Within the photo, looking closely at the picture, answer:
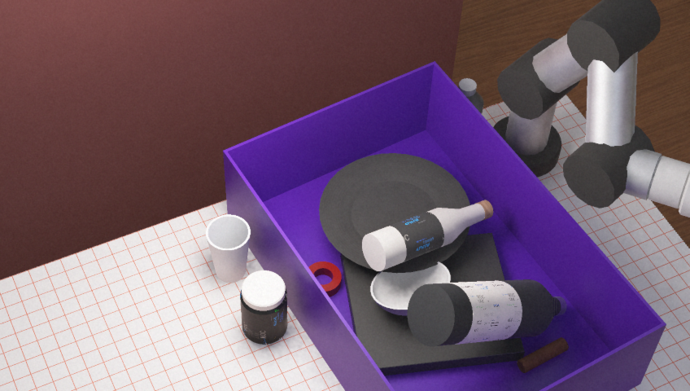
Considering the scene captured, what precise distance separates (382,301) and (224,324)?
251mm

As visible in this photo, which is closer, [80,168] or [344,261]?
[344,261]

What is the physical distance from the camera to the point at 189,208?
2.669m

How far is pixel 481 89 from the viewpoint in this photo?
3.206m

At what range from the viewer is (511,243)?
6.764ft

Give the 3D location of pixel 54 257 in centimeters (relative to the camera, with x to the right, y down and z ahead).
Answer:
(-60.5, 13.0, 258.2)

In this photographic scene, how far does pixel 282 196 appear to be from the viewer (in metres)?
2.108

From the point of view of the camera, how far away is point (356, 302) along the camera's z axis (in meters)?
1.950

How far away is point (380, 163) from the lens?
2.080 m

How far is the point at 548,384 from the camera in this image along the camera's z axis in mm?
1899

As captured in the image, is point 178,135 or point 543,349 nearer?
point 543,349

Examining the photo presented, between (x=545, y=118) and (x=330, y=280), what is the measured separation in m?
0.451

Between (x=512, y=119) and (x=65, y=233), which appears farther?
(x=65, y=233)

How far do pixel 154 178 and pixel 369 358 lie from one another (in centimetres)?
95.6

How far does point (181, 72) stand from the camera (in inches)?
92.34

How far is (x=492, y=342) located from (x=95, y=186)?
95.1 centimetres

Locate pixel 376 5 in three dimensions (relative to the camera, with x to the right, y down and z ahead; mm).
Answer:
(62, -376, 2457)
